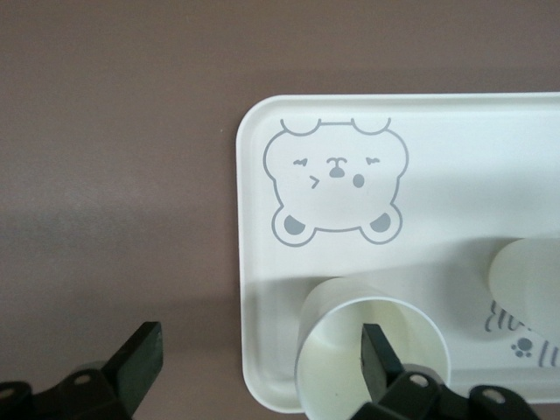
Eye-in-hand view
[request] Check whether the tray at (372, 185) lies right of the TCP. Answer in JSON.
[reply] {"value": true}
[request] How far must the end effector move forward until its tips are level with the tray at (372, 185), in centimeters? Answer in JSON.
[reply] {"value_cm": 8.5}
